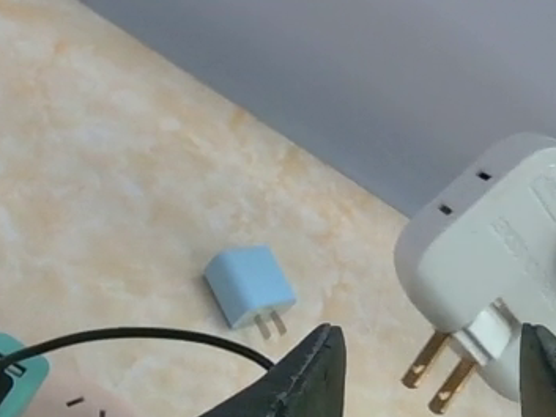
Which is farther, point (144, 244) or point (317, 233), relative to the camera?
point (317, 233)

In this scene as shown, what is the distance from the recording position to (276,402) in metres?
0.099

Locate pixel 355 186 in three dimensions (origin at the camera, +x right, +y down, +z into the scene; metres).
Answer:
(0.068, -0.019, 0.595)

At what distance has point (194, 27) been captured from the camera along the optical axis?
0.614m

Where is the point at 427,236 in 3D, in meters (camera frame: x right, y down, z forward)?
(0.036, 0.007, 0.160)

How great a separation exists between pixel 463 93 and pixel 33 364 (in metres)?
0.441

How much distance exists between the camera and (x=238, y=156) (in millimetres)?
542

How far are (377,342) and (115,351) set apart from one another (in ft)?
0.613

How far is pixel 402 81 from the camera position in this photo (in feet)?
1.977

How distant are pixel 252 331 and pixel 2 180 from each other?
16.4cm

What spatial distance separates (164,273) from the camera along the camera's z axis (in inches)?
17.10

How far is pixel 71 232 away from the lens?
422mm

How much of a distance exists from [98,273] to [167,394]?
0.081 m

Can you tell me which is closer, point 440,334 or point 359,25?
point 440,334

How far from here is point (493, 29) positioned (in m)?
0.557

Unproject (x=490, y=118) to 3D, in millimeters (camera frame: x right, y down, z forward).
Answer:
(194, -83, 606)

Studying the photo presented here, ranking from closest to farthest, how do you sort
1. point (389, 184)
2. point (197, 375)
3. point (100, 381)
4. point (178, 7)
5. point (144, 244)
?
point (100, 381) → point (197, 375) → point (144, 244) → point (178, 7) → point (389, 184)

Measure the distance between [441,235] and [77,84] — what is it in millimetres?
395

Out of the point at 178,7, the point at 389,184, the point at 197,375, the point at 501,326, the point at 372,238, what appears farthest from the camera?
the point at 389,184

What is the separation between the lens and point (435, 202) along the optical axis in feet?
0.546

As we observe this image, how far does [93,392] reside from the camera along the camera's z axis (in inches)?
13.08

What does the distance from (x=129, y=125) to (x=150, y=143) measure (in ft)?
0.062

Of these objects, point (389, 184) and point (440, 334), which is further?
point (389, 184)
